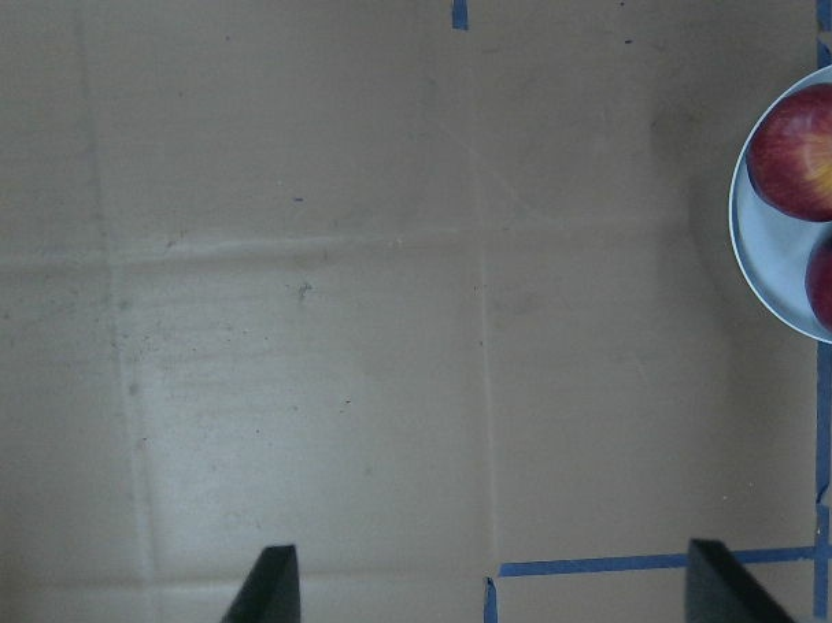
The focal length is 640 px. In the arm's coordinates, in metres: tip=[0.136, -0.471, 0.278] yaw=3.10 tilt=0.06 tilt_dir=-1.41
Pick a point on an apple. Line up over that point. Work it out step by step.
Apple: at (812, 154)
Spot straight below the gripper: (465, 392)
Error right in the picture ≈ 0.192 m
Error up in the picture ≈ 0.141 m
Picture right, in the arm's axes = (cos(yaw), sin(yaw)) = (cos(3.10), sin(3.10)) = (-0.999, 0.042)
Picture up, in the arm's axes = (-sin(yaw), cos(yaw)) = (-0.042, -0.999)
Move = error right * picture right + error up * picture up = 0.192 * (-0.999, 0.042) + 0.141 * (-0.042, -0.999) = (-0.198, -0.133) m
Target = tip + move = (0.136, -0.471) + (-0.198, -0.133) = (-0.062, -0.604) m
Distance to move = sqrt((-0.198)^2 + (-0.133)^2) = 0.239 m
Already lined up (within 0.02 m)? 0.239 >= 0.02, so no
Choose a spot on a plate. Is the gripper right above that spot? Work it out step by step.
Plate: at (772, 243)
Spot straight below the gripper: (465, 392)
Error right in the picture ≈ 0.202 m
Error up in the picture ≈ 0.097 m
Picture right, in the arm's axes = (cos(yaw), sin(yaw)) = (cos(3.10), sin(3.10)) = (-0.999, 0.042)
Picture up, in the arm's axes = (-sin(yaw), cos(yaw)) = (-0.042, -0.999)
Move = error right * picture right + error up * picture up = 0.202 * (-0.999, 0.042) + 0.097 * (-0.042, -0.999) = (-0.206, -0.088) m
Target = tip + move = (0.136, -0.471) + (-0.206, -0.088) = (-0.070, -0.559) m
Distance to move = sqrt((-0.206)^2 + (-0.088)^2) = 0.224 m
Lined up (within 0.02 m)? 0.224 >= 0.02, so no
